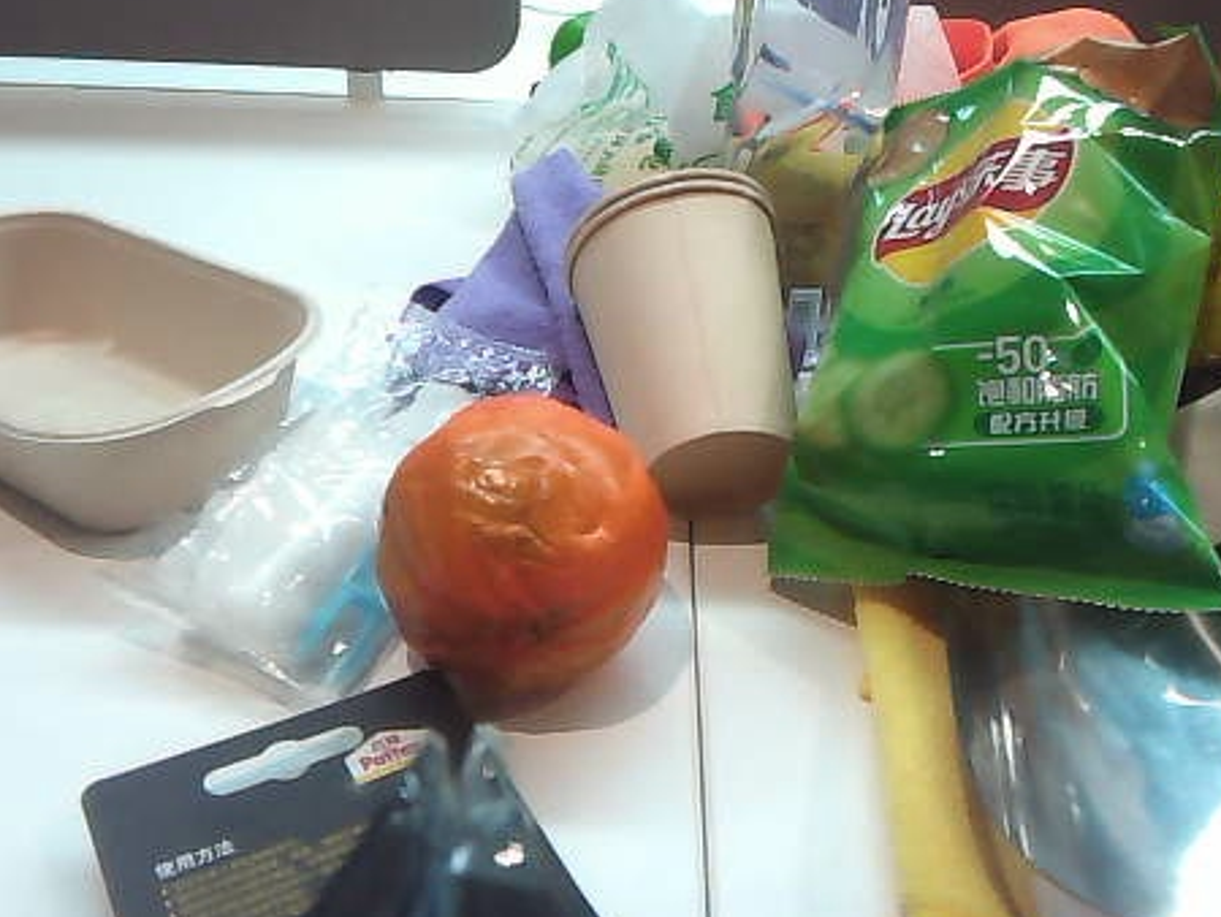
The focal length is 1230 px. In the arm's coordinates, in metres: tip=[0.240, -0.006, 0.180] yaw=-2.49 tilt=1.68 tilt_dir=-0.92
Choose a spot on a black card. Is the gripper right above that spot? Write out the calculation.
Black card: at (231, 847)
Where the gripper would land: below the picture
Error right in the picture ≈ -0.064 m
Error up in the picture ≈ 0.131 m
Picture right, in the arm's axes = (cos(yaw), sin(yaw)) = (cos(-2.49), sin(-2.49)) = (-0.795, -0.606)
Picture up, in the arm's axes = (-sin(yaw), cos(yaw)) = (0.606, -0.795)
Move = error right × picture right + error up × picture up = -0.064 × (-0.795, -0.606) + 0.131 × (0.606, -0.795) = (0.130, -0.065) m
Target = tip + move = (0.240, -0.006) + (0.130, -0.065) = (0.370, -0.071) m
Length of the move = √(0.130² + (-0.065)²) = 0.145 m
Lined up (within 0.02 m)? 0.145 ≥ 0.02, so no
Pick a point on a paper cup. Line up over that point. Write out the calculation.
Paper cup: at (682, 332)
Where the gripper would land: below the picture
Error right in the picture ≈ 0.042 m
Error up in the picture ≈ 0.281 m
Picture right, in the arm's axes = (cos(yaw), sin(yaw)) = (cos(-2.49), sin(-2.49)) = (-0.795, -0.606)
Picture up, in the arm's axes = (-sin(yaw), cos(yaw)) = (0.606, -0.795)
Move = error right × picture right + error up × picture up = 0.042 × (-0.795, -0.606) + 0.281 × (0.606, -0.795) = (0.137, -0.249) m
Target = tip + move = (0.240, -0.006) + (0.137, -0.249) = (0.377, -0.255) m
Length of the move = √(0.137² + (-0.249)²) = 0.284 m
Lined up before the move (within 0.02 m)? 0.284 ≥ 0.02, so no
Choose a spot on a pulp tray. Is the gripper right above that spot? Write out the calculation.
Pulp tray: at (58, 367)
Where the gripper would land: below the picture
Error right in the picture ≈ -0.190 m
Error up in the picture ≈ 0.358 m
Picture right, in the arm's axes = (cos(yaw), sin(yaw)) = (cos(-2.49), sin(-2.49)) = (-0.795, -0.606)
Picture up, in the arm's axes = (-sin(yaw), cos(yaw)) = (0.606, -0.795)
Move = error right × picture right + error up × picture up = -0.190 × (-0.795, -0.606) + 0.358 × (0.606, -0.795) = (0.368, -0.169) m
Target = tip + move = (0.240, -0.006) + (0.368, -0.169) = (0.608, -0.175) m
Length of the move = √(0.368² + (-0.169)²) = 0.405 m
Lined up (within 0.02 m)? 0.405 ≥ 0.02, so no
